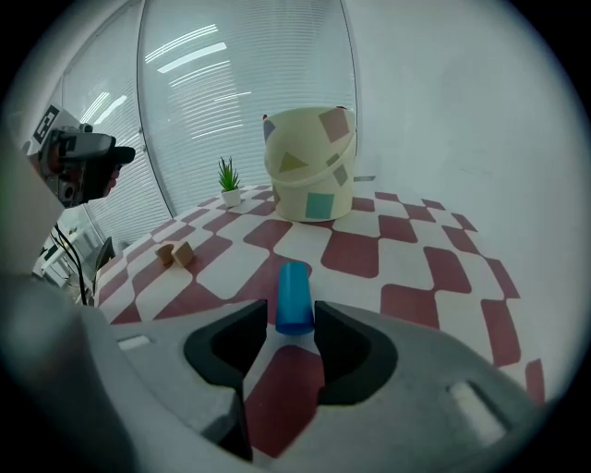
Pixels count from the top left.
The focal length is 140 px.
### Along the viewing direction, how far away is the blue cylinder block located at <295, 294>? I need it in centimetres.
I'd say 10.7 cm.

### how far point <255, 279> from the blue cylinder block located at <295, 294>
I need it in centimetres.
Approximately 7.3 cm.

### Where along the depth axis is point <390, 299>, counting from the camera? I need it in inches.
4.7 in from the camera.

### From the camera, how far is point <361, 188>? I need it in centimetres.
Approximately 68.9 cm.

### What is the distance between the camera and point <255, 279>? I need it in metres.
It's roughly 0.161 m from the lens.

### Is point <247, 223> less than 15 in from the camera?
yes

